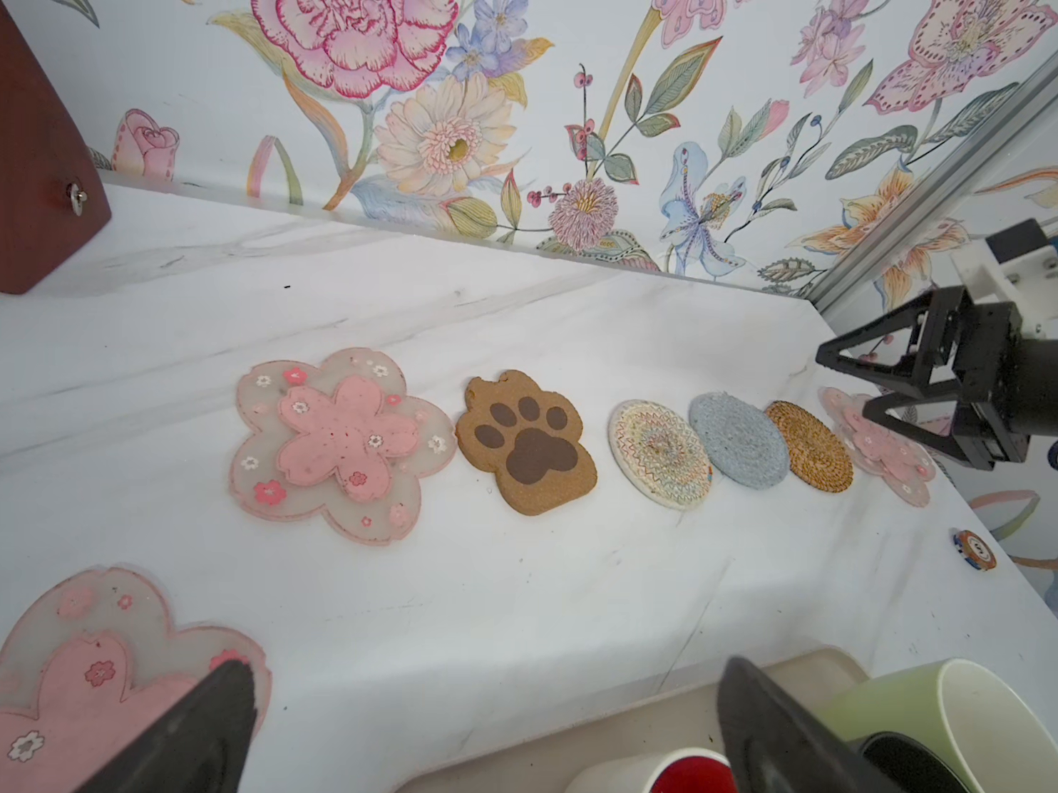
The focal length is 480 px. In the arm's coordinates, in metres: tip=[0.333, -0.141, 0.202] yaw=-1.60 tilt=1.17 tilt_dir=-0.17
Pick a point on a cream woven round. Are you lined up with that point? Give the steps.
Cream woven round: at (657, 447)
Where the gripper would land if lowered vertically: (356, 780)
Error right in the image ≈ 0.230 m
Error up in the image ≈ 0.234 m
Image right, in the arm's axes = (cos(yaw), sin(yaw)) = (cos(-1.60), sin(-1.60)) = (-0.029, -1.000)
Image up, in the arm's axes = (-sin(yaw), cos(yaw)) = (1.000, -0.029)
Move = error right * image right + error up * image up = 0.230 * (-0.029, -1.000) + 0.234 * (1.000, -0.029) = (0.227, -0.237) m
Goal = tip + move = (0.333, -0.141) + (0.227, -0.237) = (0.560, -0.378) m
Distance to move = sqrt(0.227^2 + (-0.237)^2) = 0.328 m
Lined up (within 0.02 m)? 0.328 >= 0.02, so no
